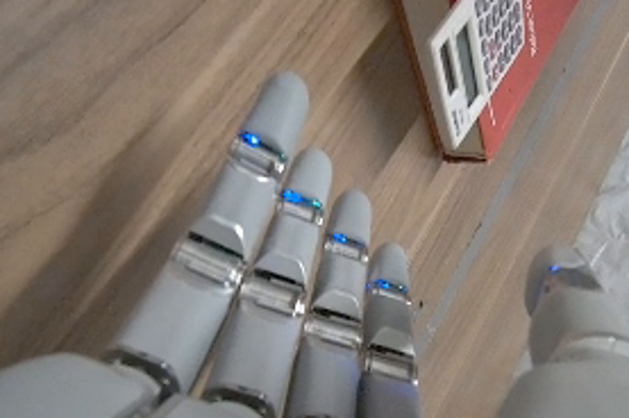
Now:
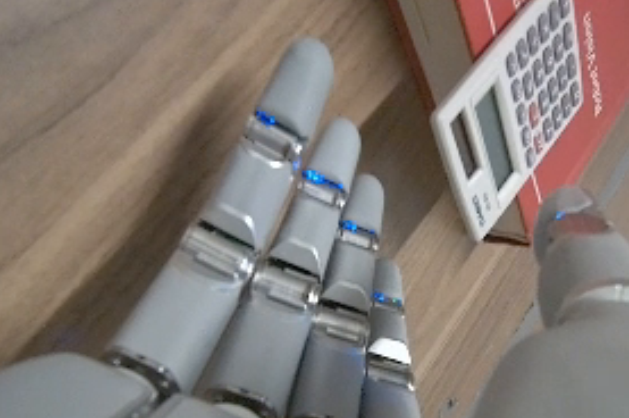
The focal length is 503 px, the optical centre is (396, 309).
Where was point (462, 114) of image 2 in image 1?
[447, 42]
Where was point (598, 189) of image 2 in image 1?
[528, 128]
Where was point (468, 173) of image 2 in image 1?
[450, 91]
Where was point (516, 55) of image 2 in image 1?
[481, 0]
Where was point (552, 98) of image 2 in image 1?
[505, 37]
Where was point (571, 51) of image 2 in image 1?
[517, 0]
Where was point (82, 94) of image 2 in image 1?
[185, 13]
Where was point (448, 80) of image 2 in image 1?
[435, 16]
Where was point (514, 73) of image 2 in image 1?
[480, 14]
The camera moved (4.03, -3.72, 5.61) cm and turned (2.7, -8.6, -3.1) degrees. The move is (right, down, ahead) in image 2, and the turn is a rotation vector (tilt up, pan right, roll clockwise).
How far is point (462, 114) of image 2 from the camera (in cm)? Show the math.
In image 1: (447, 42)
Lens distortion: small, but non-square pixels can throw off triangulation
Depth ≈ 17.2 cm
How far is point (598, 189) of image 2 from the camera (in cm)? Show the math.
In image 1: (528, 128)
Lens distortion: small, but non-square pixels can throw off triangulation
Depth ≈ 37.4 cm
